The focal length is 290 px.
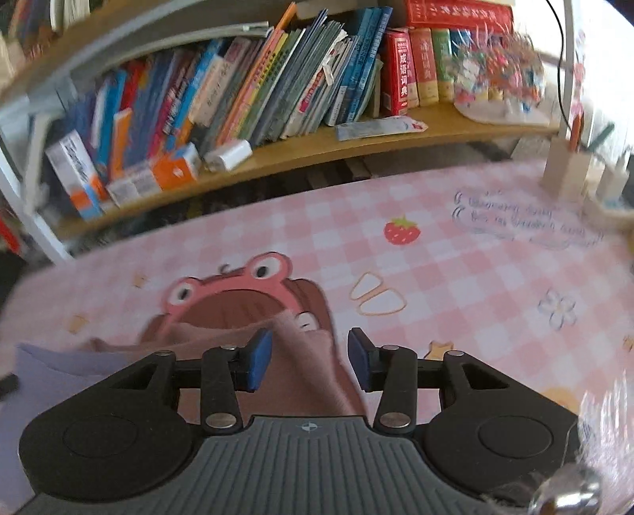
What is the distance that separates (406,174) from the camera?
360 millimetres

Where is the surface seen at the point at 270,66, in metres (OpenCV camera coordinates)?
(-0.049, -0.269, 0.337)

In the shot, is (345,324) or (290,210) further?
(290,210)

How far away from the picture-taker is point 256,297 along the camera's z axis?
26.7cm

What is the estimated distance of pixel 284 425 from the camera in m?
0.055

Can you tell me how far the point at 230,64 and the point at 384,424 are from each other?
1.430 ft

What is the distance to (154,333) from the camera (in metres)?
0.258

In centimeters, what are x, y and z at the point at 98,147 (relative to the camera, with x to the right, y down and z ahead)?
(-33.7, -18.9, 36.4)

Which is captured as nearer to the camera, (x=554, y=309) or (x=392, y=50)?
(x=554, y=309)

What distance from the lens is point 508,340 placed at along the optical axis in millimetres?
184

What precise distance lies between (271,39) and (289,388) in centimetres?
40.2

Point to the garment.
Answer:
(305, 369)

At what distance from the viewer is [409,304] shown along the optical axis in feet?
0.750

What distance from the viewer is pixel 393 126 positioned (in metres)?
0.362

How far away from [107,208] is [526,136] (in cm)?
68.0

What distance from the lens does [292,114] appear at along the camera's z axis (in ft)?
1.260

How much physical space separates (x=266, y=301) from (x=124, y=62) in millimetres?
395

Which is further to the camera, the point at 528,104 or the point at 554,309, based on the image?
the point at 528,104
